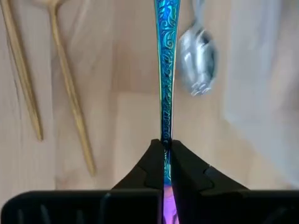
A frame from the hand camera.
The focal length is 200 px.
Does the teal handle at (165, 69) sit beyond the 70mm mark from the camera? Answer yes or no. Yes
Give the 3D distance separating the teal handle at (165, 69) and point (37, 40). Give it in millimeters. About 111mm
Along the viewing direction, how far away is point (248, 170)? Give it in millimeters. About 198mm
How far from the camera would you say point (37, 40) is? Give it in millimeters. About 149mm
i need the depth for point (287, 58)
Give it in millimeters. About 175mm
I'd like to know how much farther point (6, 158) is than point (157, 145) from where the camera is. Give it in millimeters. About 69mm
